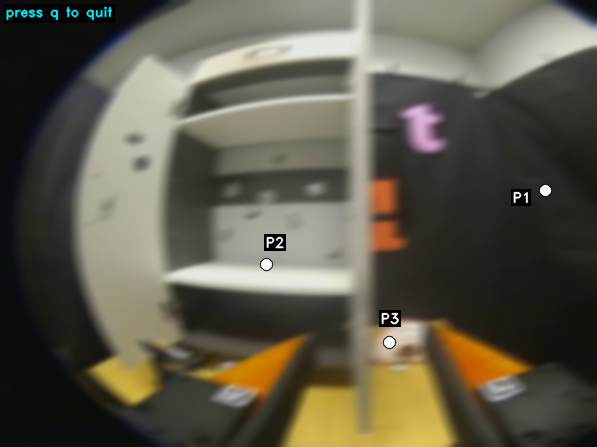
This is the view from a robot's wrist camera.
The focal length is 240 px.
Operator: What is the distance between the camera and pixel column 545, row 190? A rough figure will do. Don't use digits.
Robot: fifty centimetres
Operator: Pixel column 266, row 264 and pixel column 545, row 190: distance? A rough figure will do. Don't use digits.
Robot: one hundred twelve centimetres
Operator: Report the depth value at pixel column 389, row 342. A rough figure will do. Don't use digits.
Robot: sixty-three centimetres
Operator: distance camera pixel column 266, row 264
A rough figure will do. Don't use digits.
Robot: seventy-seven centimetres
